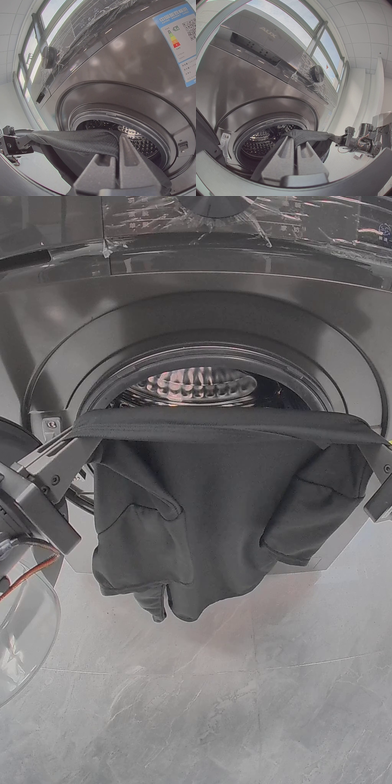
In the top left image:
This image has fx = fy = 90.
Estimate depth: the blue-edged energy label at (187,43). Measure in m.
Answer: 0.059 m
Give the depth of the point at (149,89) relative to the camera. Measure in m.
Answer: 0.114 m
what is distance of the point at (152,20) to the camera
Measure in m.
Answer: 0.071 m
Which object lies further away from the lens, the point at (70,25) or the point at (170,78)?
Answer: The point at (70,25)
Pick the farther one: the point at (122,53) or the point at (46,55).
Answer: The point at (46,55)
Depth of the point at (135,35) from the viewer, in m?
Answer: 0.093 m
In the actual world, the point at (170,78) is how far from the blue-edged energy label at (187,43), in m?
Answer: 0.056 m
